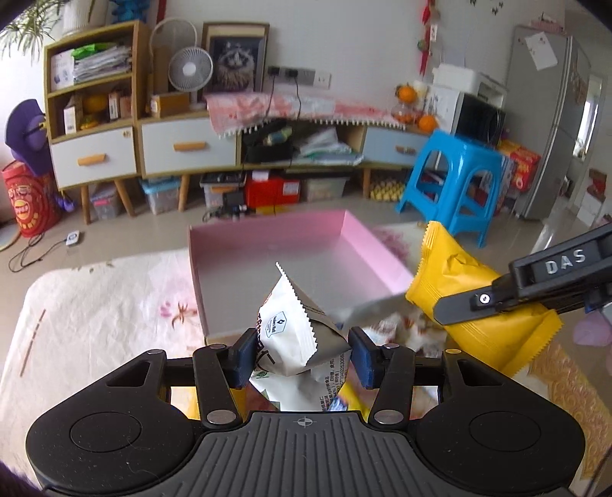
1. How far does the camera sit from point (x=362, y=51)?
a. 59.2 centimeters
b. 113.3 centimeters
b
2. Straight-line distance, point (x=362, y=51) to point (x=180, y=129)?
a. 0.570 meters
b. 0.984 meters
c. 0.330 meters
b
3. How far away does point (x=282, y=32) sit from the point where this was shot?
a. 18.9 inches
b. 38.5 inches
b
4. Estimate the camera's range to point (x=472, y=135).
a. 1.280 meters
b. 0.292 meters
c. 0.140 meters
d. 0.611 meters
a
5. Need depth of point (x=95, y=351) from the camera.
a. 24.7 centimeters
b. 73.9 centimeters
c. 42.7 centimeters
a
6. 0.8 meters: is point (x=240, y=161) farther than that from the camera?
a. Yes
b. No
a
